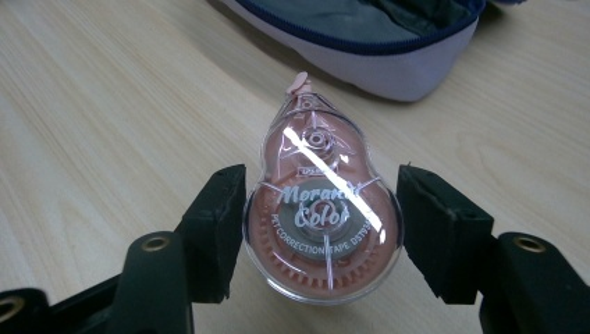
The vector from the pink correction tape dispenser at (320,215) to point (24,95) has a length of 0.212 metres.
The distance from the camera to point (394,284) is 0.137 metres.
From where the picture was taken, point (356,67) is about 0.172 metres away.
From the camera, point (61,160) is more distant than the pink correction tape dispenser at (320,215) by 0.080 metres.
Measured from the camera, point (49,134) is 0.172 metres away.
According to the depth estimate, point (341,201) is 0.085 metres from the camera.
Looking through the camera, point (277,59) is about 0.220 metres away.
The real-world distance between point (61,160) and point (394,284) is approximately 0.183 metres.
